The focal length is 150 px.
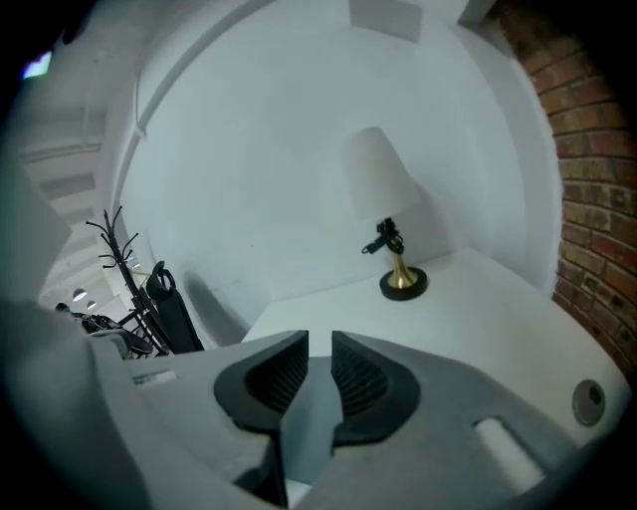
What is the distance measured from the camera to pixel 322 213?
1.549 ft

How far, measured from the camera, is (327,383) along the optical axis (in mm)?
213

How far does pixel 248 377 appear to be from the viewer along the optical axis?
1.86 inches

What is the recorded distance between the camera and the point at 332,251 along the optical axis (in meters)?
0.508

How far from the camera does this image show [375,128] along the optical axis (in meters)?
0.238

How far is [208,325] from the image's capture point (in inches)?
35.11

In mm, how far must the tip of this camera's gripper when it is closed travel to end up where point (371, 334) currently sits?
259

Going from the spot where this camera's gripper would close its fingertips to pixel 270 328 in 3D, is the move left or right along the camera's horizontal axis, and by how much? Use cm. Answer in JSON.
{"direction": "left", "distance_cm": 16.0}

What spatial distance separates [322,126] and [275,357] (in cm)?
54.4

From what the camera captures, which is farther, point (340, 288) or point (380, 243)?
point (340, 288)

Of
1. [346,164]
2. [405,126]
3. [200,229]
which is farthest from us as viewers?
[200,229]

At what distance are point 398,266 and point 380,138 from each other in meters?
0.304

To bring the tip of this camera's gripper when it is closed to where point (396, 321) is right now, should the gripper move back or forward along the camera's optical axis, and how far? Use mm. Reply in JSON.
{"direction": "forward", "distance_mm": 195}

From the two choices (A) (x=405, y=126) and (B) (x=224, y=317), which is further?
(B) (x=224, y=317)

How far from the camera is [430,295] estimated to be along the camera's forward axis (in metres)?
0.317

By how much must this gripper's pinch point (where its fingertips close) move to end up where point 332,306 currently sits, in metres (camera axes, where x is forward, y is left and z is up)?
(0.347, -0.048, -0.105)

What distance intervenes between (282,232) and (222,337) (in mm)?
951

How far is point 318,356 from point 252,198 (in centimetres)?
53.8

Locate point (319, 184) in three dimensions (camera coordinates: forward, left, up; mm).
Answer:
(443, -1, 220)

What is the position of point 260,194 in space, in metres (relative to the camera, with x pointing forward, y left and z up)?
(0.495, 0.212, 0.216)

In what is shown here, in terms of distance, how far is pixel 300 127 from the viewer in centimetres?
39.0

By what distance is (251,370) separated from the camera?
0.051 m

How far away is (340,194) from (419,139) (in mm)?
298

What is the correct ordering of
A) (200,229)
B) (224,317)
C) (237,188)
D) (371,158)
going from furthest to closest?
(224,317)
(200,229)
(237,188)
(371,158)

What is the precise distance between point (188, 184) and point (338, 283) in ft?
2.711

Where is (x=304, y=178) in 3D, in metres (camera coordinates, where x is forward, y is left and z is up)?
(0.446, 0.050, 0.243)

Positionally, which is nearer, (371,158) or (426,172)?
(371,158)
